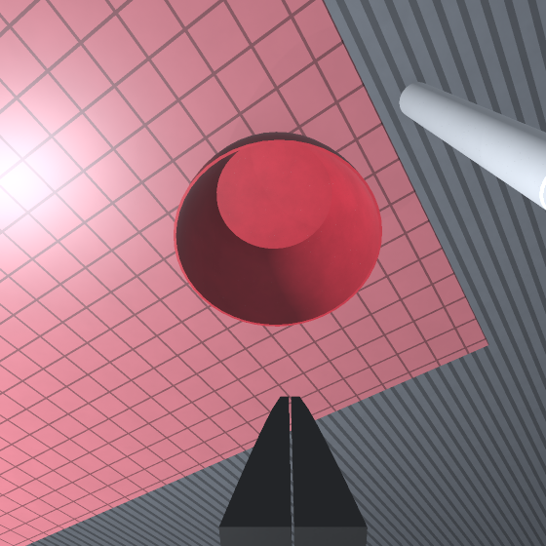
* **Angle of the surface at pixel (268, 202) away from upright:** 90°
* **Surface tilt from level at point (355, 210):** 76°
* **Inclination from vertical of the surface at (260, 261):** 19°
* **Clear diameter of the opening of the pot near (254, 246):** 22.3 centimetres
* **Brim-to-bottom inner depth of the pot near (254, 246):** 14.1 centimetres
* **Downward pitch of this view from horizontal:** 58°
